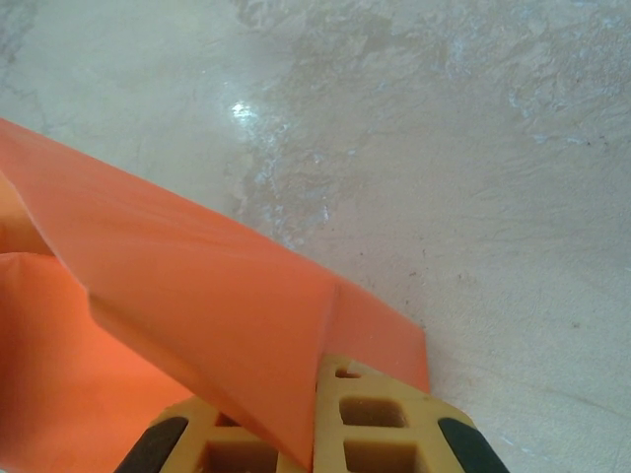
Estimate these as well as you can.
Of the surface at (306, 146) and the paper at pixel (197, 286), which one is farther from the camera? The surface at (306, 146).
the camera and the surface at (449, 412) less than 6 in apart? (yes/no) Yes.
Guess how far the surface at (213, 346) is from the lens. 64 mm.
